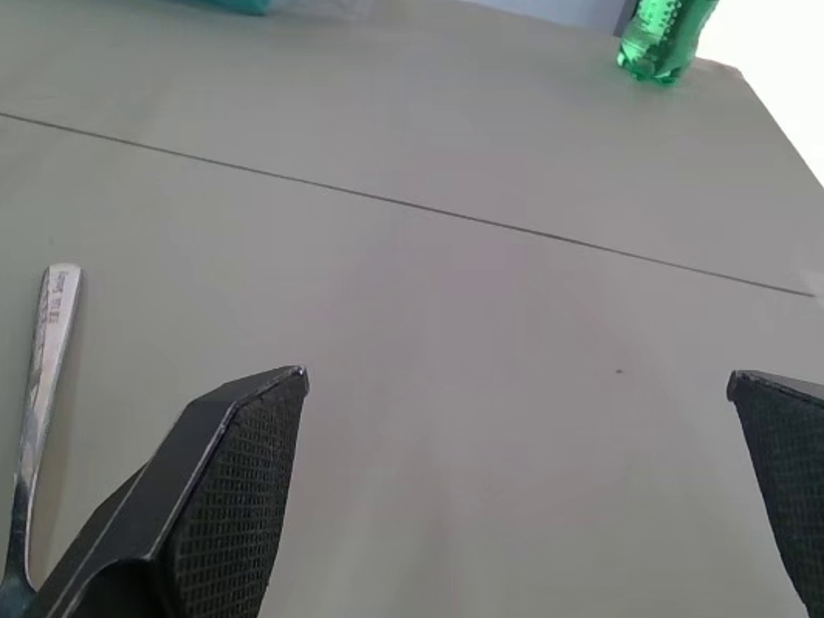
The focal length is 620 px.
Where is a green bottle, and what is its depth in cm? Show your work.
Location: (660, 42)
Opposite edges: (638, 4), (700, 33)
Apparent size = √((700 − 638)² + (33 − 4)²) = 68 px
Physical size ≈ 5.9 cm
Depth = focal length × physical size / apparent size = 620 × 5.9 / 68 = 53.8 cm
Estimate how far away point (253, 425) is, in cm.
7.8
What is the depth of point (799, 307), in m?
0.31
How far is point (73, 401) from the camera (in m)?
0.18
